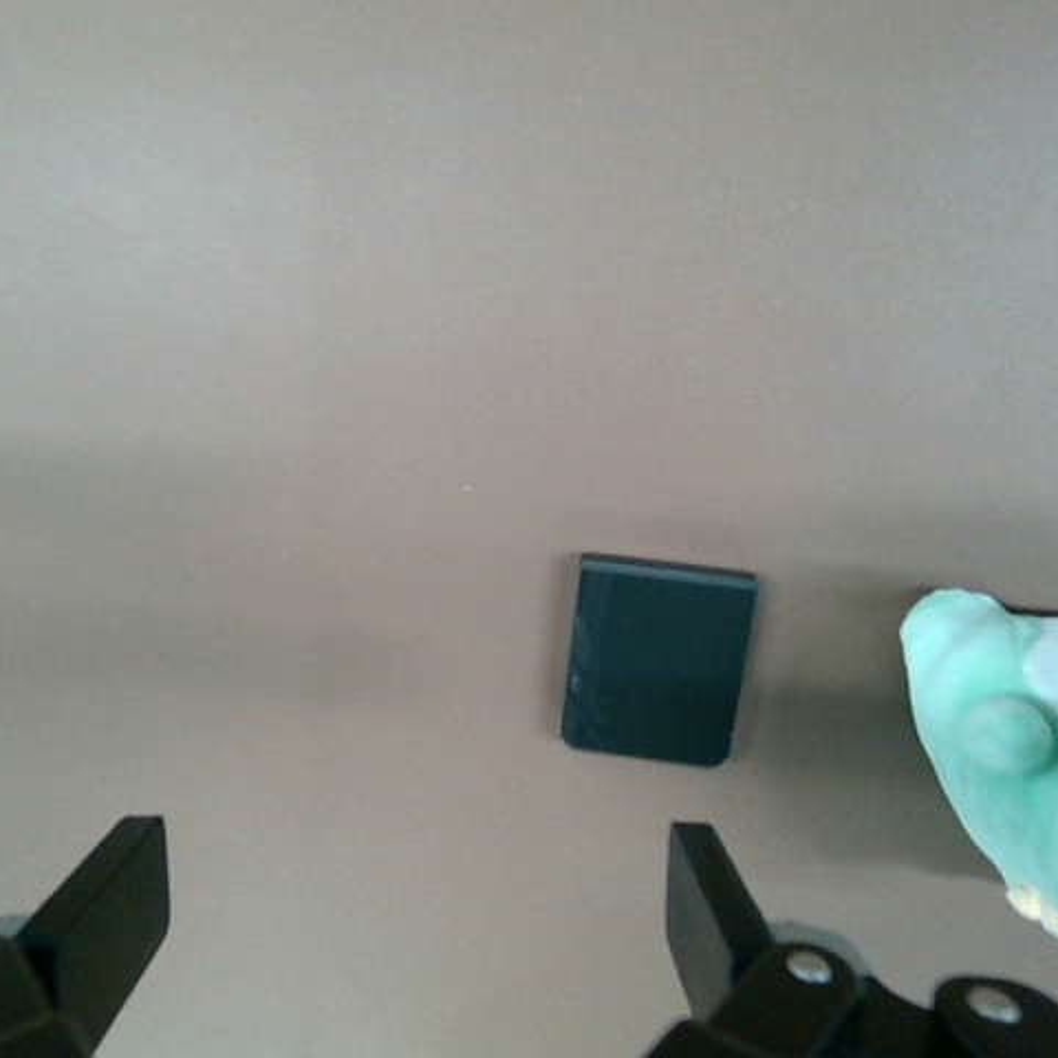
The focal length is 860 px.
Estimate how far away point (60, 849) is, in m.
0.428
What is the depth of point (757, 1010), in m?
0.097
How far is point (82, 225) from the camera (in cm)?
35.7
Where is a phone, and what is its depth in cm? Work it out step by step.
Location: (657, 657)
Edge pixels: (646, 760), (670, 565)
Size in the image = √((670 − 646)² + (760 − 565)²) = 196 px
Physical size ≈ 8.6 cm
Depth = focal length × physical size / size in the image = 860 × 8.6 / 196 = 37.7 cm
